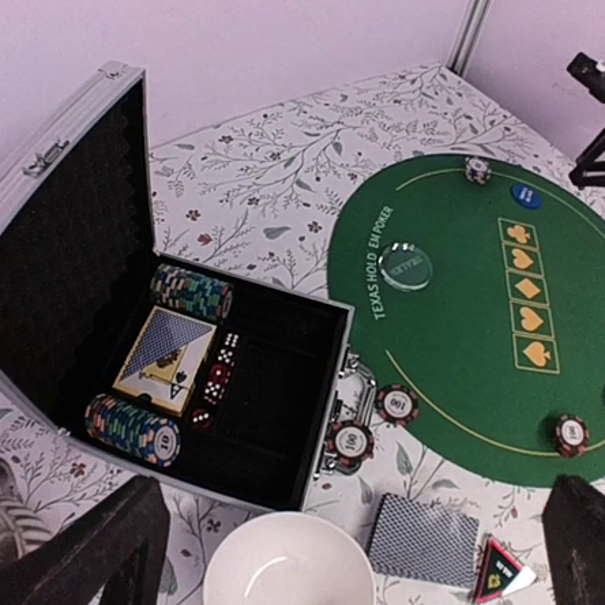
**To get the case @ (38,274) over to the white bowl @ (284,557), would it have to go right or left in the image?**
right

**To bring the white bowl @ (284,557) over to the case @ (38,274), does the robot need to move it down or up in the image?**
up

